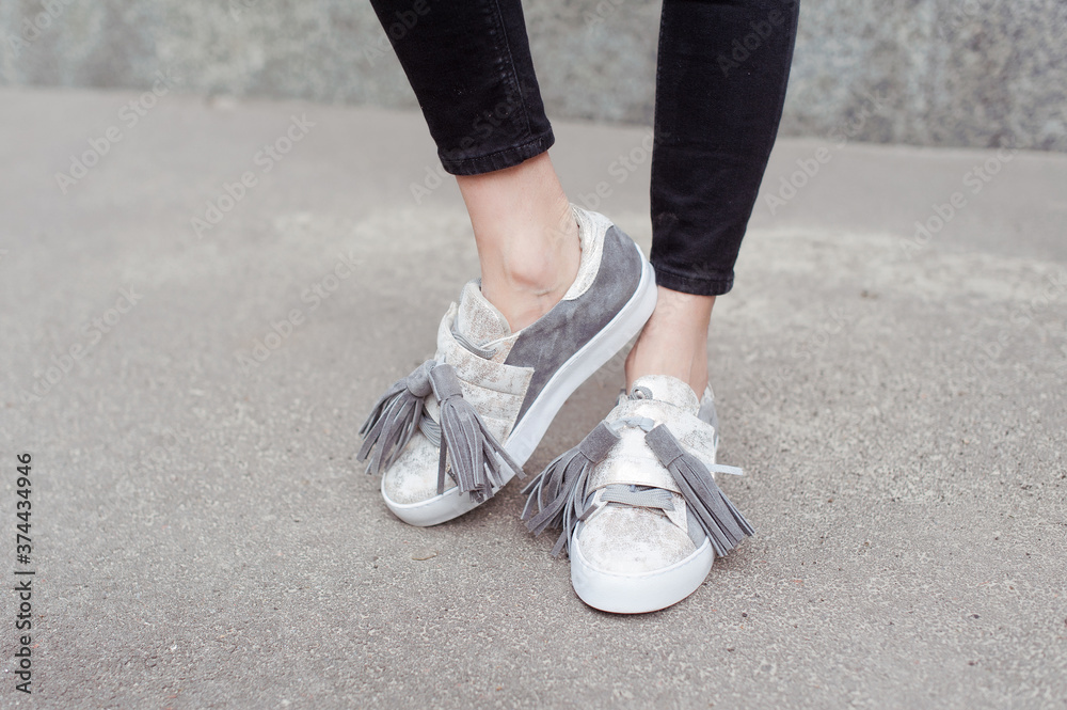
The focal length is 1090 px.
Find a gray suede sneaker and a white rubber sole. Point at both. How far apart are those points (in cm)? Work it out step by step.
Gray suede sneaker: at (503, 381), depth: about 75.8 cm
White rubber sole: at (544, 403), depth: about 78.0 cm
Difference in the image plane: about 3.3 cm
Depth difference = 78.0 - 75.8 = 2.2 cm
Total distance = sqrt(difference in the image plane^2 + depth difference^2) = sqrt(3.3^2 + 2.2^2) = 4.0 cm
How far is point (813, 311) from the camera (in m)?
1.051
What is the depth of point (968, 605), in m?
0.668
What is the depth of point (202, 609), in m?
0.705
